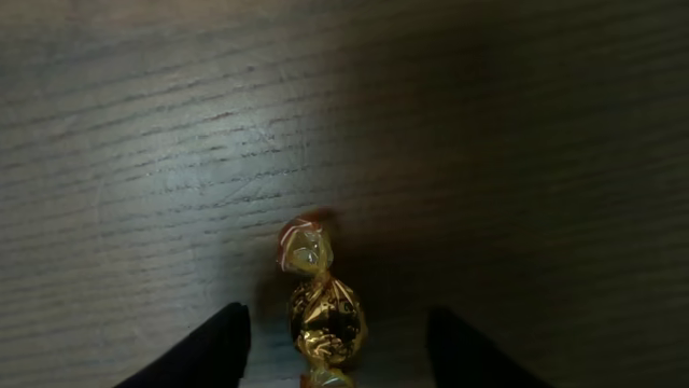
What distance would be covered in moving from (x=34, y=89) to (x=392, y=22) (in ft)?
0.32

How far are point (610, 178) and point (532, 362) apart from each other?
6.2cm

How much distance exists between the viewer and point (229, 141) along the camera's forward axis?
0.10 meters

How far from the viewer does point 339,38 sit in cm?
9.3

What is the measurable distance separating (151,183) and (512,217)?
0.10 m

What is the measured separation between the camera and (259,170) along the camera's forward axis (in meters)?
0.10

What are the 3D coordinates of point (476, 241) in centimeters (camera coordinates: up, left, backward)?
(-1.3, -4.0, -10.4)

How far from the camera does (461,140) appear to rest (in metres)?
0.10

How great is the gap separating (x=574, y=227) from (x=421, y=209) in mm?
47

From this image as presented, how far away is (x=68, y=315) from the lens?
0.342ft

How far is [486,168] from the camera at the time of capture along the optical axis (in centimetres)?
10.1

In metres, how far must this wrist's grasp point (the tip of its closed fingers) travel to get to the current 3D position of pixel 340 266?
0.01

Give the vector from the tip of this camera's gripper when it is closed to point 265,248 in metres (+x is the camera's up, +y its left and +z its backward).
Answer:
(0.016, 0.023, -0.003)

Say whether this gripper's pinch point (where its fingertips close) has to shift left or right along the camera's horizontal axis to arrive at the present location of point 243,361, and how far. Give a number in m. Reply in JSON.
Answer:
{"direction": "left", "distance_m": 0.028}

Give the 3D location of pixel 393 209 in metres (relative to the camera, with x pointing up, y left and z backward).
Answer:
(-0.004, -0.015, -0.102)

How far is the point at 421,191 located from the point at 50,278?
111mm

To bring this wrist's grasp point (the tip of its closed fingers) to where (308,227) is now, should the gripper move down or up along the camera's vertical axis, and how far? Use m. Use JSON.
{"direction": "up", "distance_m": 0.022}

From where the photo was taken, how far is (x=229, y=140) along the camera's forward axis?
0.10 m

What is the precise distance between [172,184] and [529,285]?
0.358 ft

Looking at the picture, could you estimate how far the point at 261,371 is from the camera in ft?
0.21

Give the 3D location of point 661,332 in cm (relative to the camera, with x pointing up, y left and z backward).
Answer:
(-4.3, -10.1, -11.1)

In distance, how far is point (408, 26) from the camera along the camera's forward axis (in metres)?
0.09
